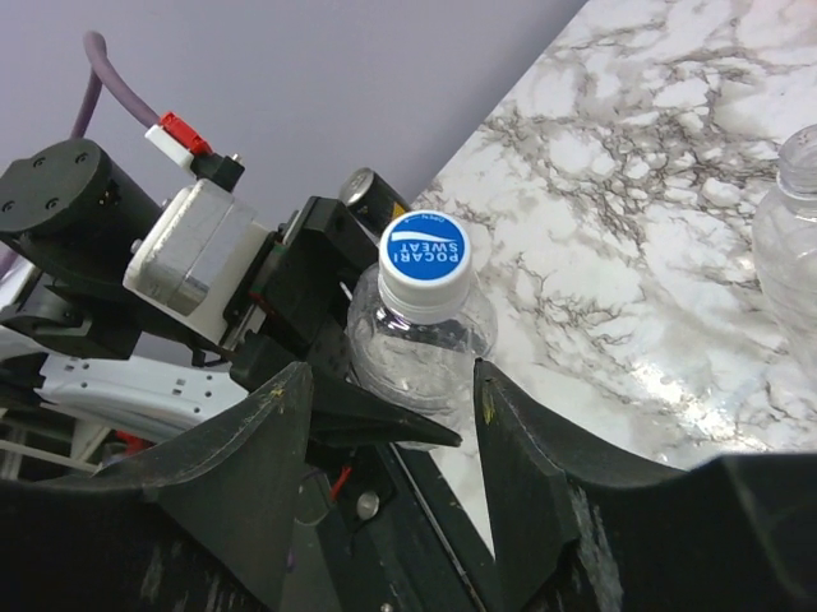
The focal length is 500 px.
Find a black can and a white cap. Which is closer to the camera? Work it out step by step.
Black can: pixel (370, 198), depth ~ 56.3 cm
White cap: pixel (424, 281), depth ~ 15.3 cm
Depths: 15.3 < 56.3
Answer: white cap
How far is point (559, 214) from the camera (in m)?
0.554
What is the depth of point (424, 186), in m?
0.793
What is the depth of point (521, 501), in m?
0.087
